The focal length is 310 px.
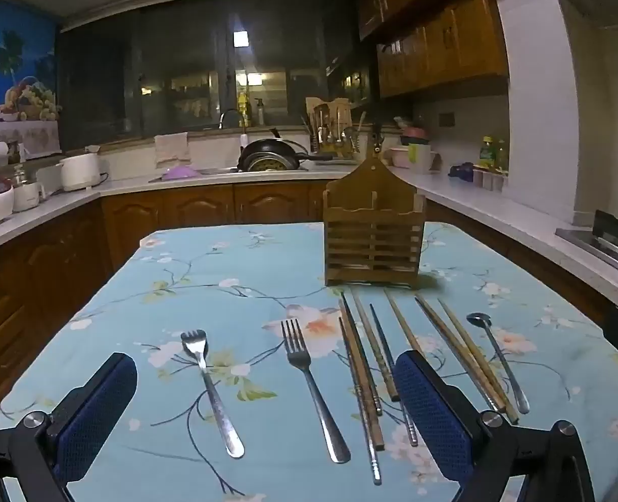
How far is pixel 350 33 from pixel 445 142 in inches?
41.23

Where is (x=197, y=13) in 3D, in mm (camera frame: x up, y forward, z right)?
(1728, 1652, -711)

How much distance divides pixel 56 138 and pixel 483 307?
2.584 m

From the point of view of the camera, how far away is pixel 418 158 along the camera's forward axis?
150.1 cm

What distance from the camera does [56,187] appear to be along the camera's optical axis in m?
1.427

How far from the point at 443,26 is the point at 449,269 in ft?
4.052

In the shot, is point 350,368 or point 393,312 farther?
point 393,312

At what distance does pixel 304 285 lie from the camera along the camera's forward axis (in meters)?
0.460

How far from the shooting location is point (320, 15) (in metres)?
1.790

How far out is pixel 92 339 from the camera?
296 millimetres

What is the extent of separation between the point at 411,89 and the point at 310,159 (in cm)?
73.0

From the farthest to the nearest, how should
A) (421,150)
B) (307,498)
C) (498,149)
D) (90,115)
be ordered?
(90,115)
(421,150)
(498,149)
(307,498)

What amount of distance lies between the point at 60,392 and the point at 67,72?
8.466 feet

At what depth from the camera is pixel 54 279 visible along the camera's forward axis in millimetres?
913

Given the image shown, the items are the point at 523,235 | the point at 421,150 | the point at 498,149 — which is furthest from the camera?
the point at 421,150

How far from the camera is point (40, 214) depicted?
0.865 m

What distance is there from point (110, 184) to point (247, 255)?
1.472 meters

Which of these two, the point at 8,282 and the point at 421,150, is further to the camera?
the point at 421,150

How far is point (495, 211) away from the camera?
2.441 ft

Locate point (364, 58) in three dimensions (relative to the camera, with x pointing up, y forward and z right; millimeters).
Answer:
(1390, 1935, 447)

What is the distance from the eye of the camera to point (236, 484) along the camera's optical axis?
16.4cm

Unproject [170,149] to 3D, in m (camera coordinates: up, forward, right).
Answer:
(0.662, 1.771, -0.859)

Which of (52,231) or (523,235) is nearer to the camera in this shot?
(523,235)
